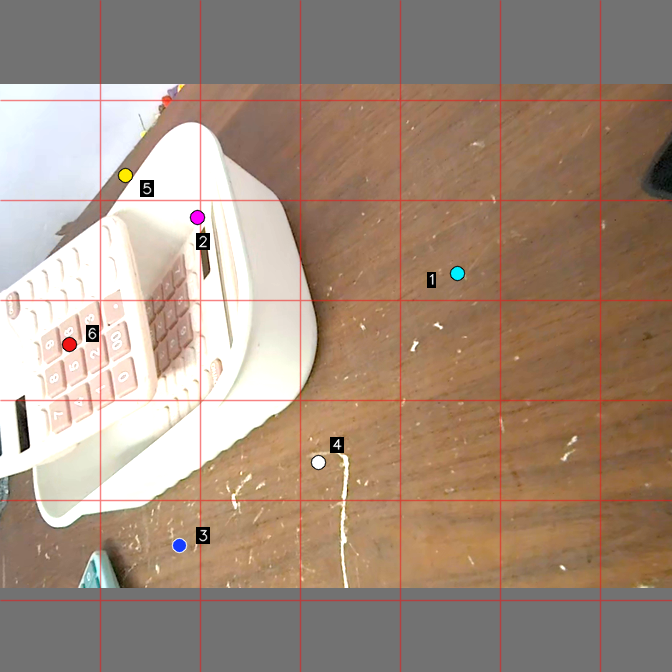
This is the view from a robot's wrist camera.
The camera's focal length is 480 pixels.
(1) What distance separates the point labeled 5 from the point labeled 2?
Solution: 0.206 m
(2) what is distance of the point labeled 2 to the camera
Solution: 0.312 m
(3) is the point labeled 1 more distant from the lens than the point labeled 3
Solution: no
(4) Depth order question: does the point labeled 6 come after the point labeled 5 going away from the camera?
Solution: no
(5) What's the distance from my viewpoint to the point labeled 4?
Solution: 0.251 m
